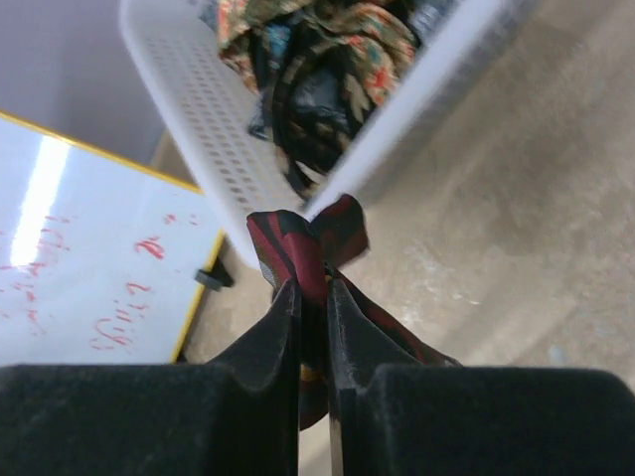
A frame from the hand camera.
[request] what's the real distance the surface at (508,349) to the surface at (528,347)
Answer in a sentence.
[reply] As the crow flies, the surface at (508,349) to the surface at (528,347) is 1.2 centimeters.
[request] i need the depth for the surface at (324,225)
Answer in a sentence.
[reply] The distance between the lens and the surface at (324,225) is 16.4 centimeters.
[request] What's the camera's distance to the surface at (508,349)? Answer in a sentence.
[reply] The camera sees the surface at (508,349) at a depth of 26.9 centimeters.
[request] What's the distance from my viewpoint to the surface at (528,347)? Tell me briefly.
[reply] The camera depth at the surface at (528,347) is 26.0 centimeters.
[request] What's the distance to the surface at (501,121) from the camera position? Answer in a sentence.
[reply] The surface at (501,121) has a depth from the camera of 27.1 centimeters.
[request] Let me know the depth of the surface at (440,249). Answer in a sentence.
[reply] The surface at (440,249) appears at a camera distance of 30.1 centimeters.
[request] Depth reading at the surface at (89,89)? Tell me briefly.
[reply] The camera depth at the surface at (89,89) is 51.3 centimeters.
